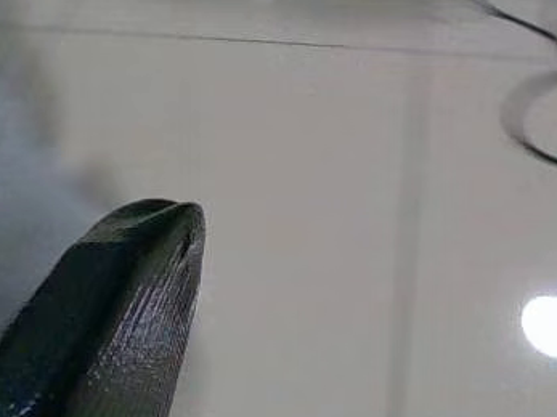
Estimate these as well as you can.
From the lens, the spot at [190, 154] is about eighty-four centimetres away.
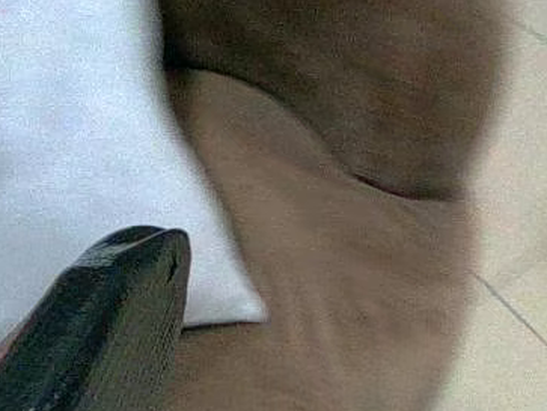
From the lens, the spot at [287, 241] is about forty-six centimetres away.
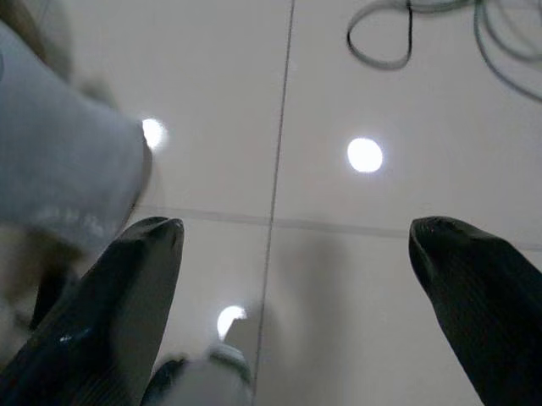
From the lens, the spot at [182, 342] is about fifty-nine centimetres away.
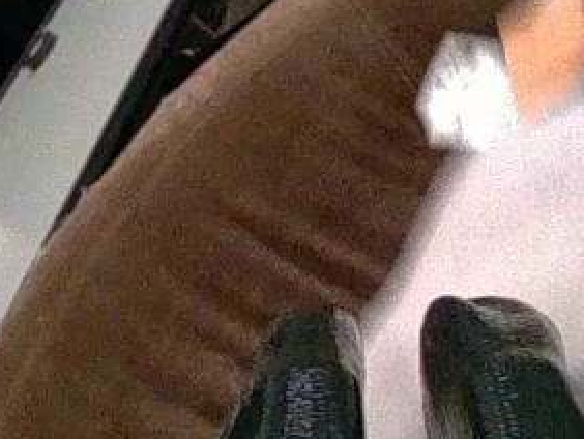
From the lens, the spot at [315, 413] is about seven centimetres away.
